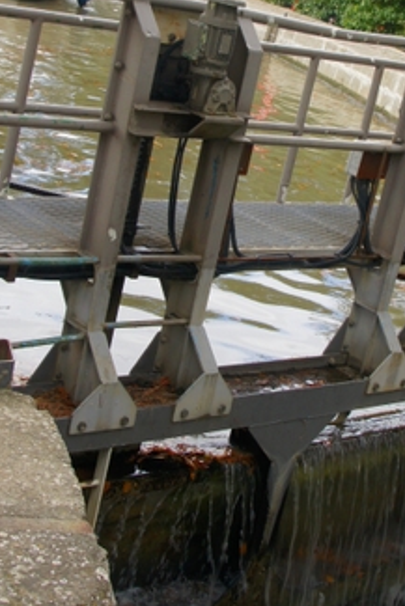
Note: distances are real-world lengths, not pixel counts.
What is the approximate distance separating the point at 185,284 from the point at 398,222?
1.13 meters

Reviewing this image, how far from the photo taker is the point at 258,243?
5.31 m

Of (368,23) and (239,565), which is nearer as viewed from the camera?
(239,565)

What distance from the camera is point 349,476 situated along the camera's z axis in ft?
20.2

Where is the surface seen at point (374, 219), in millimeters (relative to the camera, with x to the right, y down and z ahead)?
(795, -387, 5555)

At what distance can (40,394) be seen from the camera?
4720 millimetres

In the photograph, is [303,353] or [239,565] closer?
[239,565]

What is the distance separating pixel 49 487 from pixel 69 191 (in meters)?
5.93

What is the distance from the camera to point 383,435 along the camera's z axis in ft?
20.8

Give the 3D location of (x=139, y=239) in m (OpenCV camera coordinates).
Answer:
(-0.25, -0.25, 4.84)

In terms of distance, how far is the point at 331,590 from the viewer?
6.21 meters

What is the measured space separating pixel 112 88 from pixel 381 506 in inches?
119

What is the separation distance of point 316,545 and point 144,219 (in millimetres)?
1970

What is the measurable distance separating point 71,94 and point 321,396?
28.2ft

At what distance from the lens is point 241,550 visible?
583cm

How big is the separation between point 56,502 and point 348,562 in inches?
129

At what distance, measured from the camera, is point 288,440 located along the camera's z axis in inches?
219

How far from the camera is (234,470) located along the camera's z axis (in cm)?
570

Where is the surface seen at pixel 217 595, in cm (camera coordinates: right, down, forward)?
(8, 136, 586)

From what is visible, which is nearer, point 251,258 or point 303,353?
point 251,258

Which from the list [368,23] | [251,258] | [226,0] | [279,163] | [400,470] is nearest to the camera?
[226,0]

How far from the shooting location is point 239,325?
770 centimetres

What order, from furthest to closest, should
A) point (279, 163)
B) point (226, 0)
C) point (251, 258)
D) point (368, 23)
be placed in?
point (368, 23)
point (279, 163)
point (251, 258)
point (226, 0)
